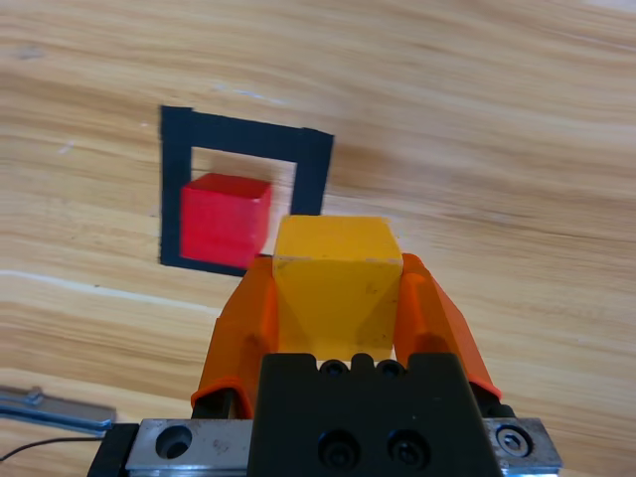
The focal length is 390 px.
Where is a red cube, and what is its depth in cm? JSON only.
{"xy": [224, 208], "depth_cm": 20.3}
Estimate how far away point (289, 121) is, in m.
0.22
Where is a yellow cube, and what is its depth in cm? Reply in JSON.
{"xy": [336, 263], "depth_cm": 12.4}
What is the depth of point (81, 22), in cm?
21.0
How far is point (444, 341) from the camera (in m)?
0.10
